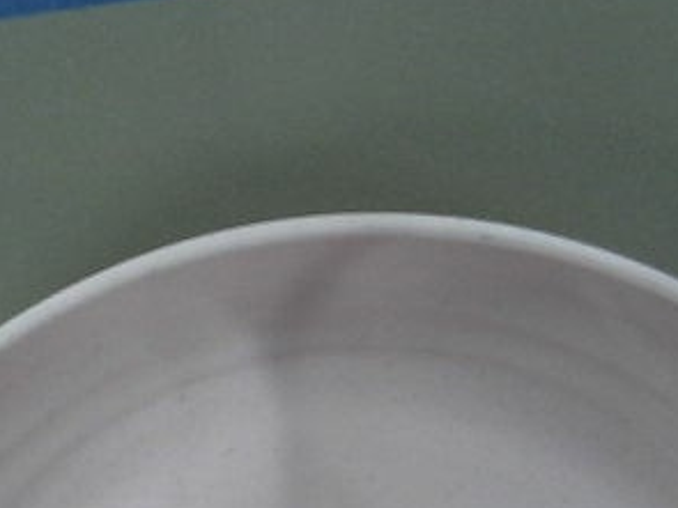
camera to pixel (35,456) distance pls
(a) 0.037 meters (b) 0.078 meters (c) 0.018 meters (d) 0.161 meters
(d) 0.161 meters
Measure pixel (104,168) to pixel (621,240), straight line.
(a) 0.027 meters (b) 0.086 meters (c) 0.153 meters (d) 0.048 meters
(b) 0.086 meters
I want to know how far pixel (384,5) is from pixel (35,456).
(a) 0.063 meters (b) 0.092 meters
(b) 0.092 meters
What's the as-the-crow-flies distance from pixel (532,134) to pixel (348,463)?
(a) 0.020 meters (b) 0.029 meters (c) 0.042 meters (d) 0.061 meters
(d) 0.061 meters
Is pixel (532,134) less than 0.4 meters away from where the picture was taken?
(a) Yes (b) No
(a) Yes
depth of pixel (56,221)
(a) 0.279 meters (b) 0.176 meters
(b) 0.176 meters
